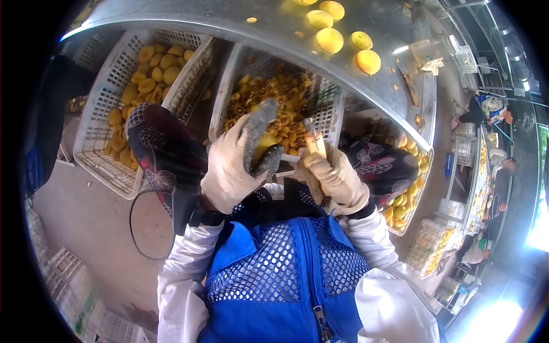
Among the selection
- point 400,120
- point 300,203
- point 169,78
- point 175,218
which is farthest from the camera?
point 169,78

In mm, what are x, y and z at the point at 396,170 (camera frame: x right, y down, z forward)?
(266, -18, 386)

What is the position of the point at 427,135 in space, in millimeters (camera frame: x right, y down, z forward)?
(447, -138, 432)

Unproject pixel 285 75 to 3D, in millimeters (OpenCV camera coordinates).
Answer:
(-24, -440, 664)

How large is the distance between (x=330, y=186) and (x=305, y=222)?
69 millimetres

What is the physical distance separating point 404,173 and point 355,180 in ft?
0.732

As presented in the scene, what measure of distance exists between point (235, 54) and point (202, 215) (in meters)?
0.404

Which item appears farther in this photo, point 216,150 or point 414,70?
point 414,70

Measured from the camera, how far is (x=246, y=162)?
0.201 meters

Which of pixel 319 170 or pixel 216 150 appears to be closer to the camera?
pixel 216 150

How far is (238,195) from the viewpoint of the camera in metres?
0.228

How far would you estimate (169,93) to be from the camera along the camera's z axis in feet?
1.049

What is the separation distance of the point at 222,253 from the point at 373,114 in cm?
100.8

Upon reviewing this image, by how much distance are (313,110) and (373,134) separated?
361 millimetres

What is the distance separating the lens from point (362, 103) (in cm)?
42.9

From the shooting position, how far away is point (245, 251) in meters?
0.200

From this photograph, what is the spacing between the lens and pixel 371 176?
402mm

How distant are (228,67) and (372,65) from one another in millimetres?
362

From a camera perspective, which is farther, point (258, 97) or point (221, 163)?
point (258, 97)

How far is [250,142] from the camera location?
7.41 inches

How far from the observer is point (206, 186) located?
0.741 ft

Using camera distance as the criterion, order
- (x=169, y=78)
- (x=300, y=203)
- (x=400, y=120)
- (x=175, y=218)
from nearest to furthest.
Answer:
1. (x=175, y=218)
2. (x=300, y=203)
3. (x=400, y=120)
4. (x=169, y=78)

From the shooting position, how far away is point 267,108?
18.1 cm
